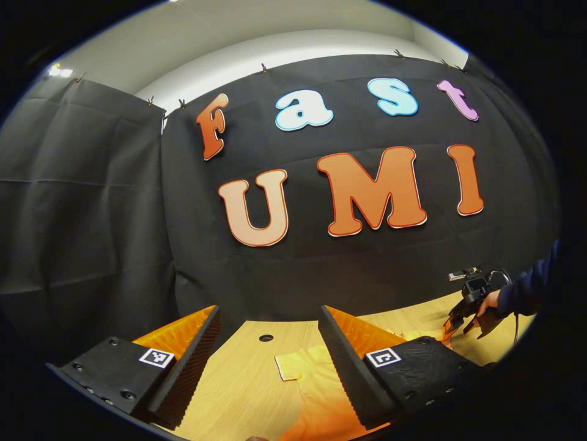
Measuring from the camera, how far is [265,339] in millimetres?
606

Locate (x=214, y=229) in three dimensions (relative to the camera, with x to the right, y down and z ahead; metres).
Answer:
(-0.342, 0.043, 0.797)

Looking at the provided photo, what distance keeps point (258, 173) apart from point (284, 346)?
0.756 meters

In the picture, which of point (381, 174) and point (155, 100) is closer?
point (381, 174)

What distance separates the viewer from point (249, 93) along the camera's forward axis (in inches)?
31.02

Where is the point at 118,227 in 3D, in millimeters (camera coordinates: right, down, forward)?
(-742, 28, 590)

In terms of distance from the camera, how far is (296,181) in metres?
0.741

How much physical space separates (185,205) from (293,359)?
85.4 cm

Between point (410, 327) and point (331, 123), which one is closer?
point (410, 327)

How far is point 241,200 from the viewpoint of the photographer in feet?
2.542

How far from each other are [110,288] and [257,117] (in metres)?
1.066

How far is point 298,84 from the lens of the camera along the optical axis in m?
0.740

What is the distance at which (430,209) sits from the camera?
24.17 inches

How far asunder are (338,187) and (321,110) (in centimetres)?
40.1

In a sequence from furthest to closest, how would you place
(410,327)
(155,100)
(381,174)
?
(155,100) → (381,174) → (410,327)

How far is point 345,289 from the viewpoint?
701 mm

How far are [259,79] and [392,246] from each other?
111.0cm

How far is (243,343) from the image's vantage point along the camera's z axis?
1.880ft

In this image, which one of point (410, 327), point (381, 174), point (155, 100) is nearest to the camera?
point (410, 327)

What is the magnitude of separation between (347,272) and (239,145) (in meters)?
0.749

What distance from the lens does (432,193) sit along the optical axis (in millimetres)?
605

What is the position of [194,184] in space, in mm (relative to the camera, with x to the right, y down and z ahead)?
(-462, -196, 821)
